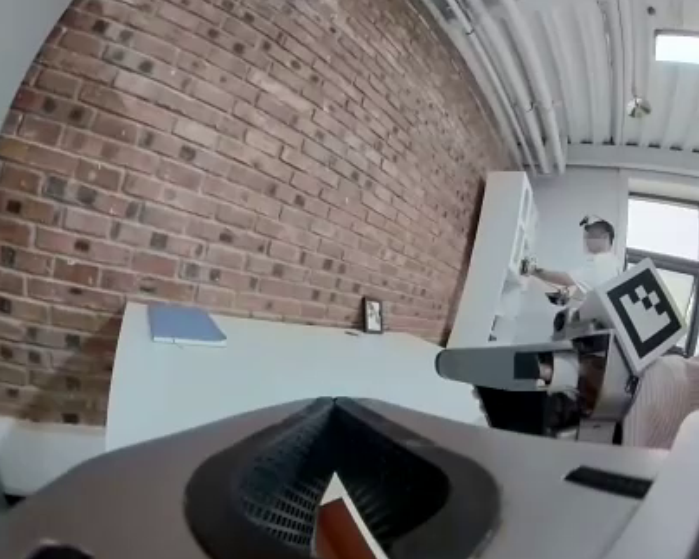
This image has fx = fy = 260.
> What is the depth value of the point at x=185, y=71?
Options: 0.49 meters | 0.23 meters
0.49 meters
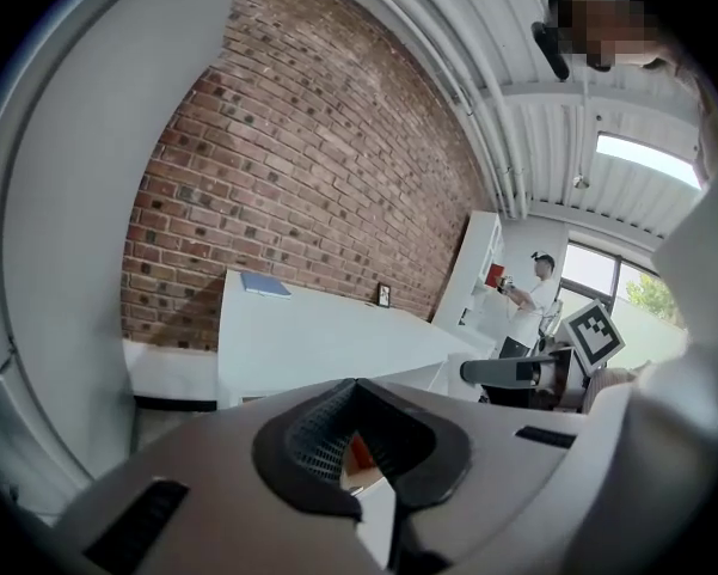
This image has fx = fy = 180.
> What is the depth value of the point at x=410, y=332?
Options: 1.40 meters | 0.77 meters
0.77 meters
